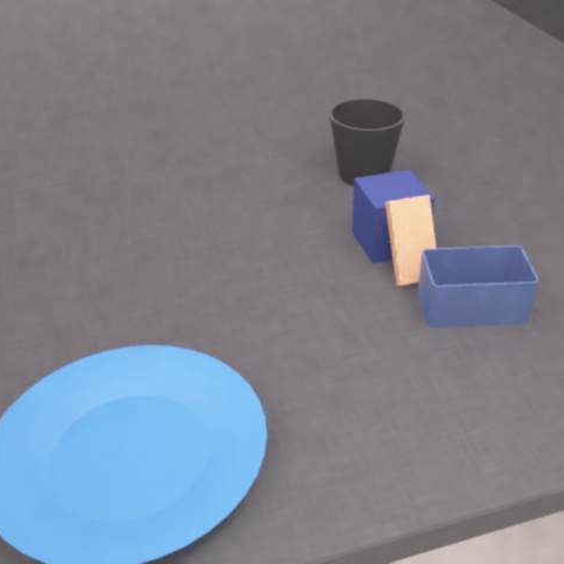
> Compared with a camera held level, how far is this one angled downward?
38 deg
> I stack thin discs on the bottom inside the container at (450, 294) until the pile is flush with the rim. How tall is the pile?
1.8 inches
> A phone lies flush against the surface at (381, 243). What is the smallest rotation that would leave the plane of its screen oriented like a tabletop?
90 deg
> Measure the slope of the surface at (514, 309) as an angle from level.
90 deg
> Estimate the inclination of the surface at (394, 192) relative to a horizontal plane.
0 deg
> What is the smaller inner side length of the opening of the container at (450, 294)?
2.1 inches
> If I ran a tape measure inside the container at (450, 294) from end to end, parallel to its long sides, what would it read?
3.5 inches
